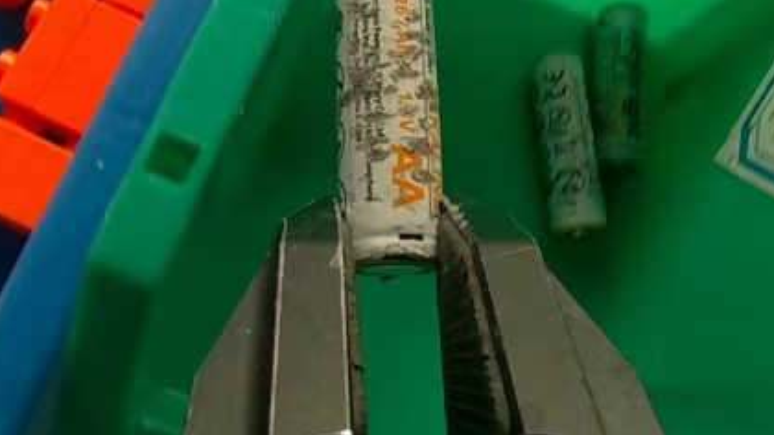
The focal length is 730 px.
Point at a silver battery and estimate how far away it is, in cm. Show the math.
Location: (387, 80)
Edge pixels: (339, 100), (437, 98)
Size in the image = sqrt((437 - 339)**2 + (100 - 98)**2) = 98 px
Real size ~ 1.4 cm
Distance from the camera = focal length * real size / size in the image = 730 * 1.4 / 98 = 10.4 cm
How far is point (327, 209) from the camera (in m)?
0.095
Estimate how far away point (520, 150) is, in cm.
21.4
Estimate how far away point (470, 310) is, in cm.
7.3
